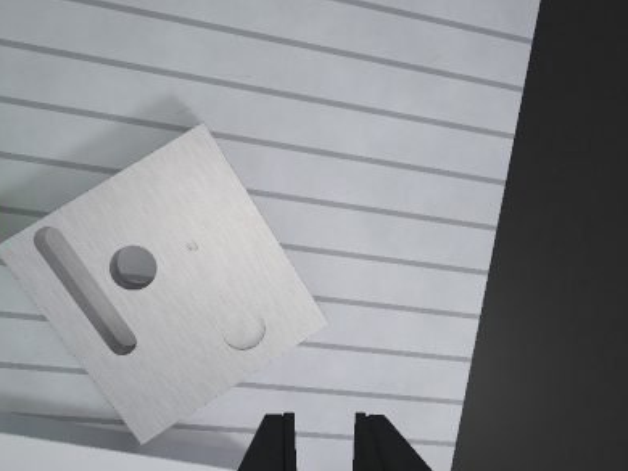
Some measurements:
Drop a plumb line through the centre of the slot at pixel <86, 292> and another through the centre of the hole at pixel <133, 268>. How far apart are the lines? 4 cm
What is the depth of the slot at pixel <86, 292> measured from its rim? 2 cm
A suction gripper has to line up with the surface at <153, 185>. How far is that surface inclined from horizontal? 0°
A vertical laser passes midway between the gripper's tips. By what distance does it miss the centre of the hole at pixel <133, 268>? 10 cm
